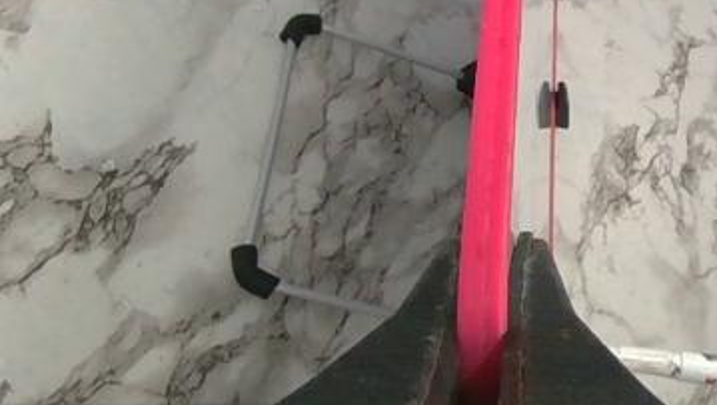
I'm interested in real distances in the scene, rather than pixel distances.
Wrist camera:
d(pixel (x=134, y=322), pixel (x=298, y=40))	170 mm.
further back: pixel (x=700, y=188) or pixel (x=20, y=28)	Pixel (x=700, y=188).
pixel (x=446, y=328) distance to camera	102 mm.
